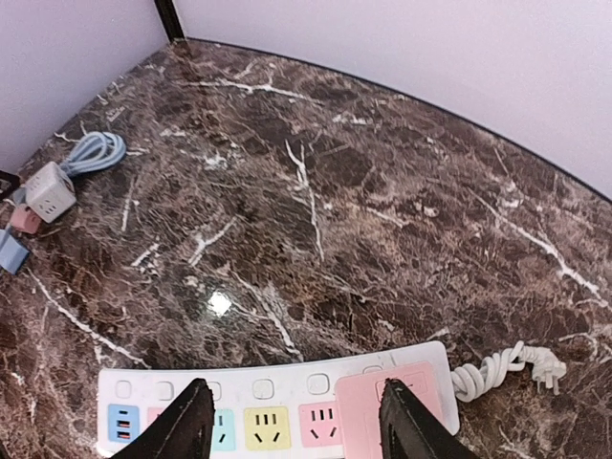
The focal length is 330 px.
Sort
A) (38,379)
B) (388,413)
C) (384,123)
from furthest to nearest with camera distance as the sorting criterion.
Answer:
(384,123), (38,379), (388,413)

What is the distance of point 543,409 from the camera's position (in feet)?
0.681

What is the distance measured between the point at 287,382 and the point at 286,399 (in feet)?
0.042

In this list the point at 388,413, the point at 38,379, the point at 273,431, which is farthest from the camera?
the point at 38,379

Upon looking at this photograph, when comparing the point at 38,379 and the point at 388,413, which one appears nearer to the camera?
the point at 388,413

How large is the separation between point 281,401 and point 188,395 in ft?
0.543

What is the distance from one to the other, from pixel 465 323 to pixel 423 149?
214 mm

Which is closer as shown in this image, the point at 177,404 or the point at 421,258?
the point at 177,404

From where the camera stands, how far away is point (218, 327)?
11.33 inches

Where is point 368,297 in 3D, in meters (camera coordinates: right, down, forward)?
(0.065, 0.061, 0.288)

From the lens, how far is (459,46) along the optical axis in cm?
34.3

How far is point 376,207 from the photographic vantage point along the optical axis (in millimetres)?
337

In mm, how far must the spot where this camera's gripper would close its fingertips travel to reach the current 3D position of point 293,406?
148

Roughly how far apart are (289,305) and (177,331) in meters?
0.111

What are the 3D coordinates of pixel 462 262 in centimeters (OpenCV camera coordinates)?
(16.2, 3.1, 29.3)

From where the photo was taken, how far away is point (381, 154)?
374 millimetres

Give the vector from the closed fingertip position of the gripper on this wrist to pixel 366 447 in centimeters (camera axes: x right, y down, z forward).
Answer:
(3.8, 6.8, 5.8)

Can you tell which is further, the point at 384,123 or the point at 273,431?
the point at 384,123

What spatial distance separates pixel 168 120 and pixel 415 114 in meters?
0.361

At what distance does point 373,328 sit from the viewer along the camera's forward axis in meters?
0.273

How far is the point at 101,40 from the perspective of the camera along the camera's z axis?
1.765 feet

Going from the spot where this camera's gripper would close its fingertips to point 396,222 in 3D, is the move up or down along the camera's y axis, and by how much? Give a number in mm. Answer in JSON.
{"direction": "up", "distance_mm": 60}

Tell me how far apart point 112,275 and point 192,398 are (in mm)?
310

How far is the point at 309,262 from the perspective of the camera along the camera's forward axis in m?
0.313

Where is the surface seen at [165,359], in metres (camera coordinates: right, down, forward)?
(-0.123, 0.121, 0.275)

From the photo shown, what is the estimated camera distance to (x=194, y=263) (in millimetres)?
326

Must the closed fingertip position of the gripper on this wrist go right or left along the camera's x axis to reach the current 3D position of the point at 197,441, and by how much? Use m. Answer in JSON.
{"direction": "left", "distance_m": 0.029}
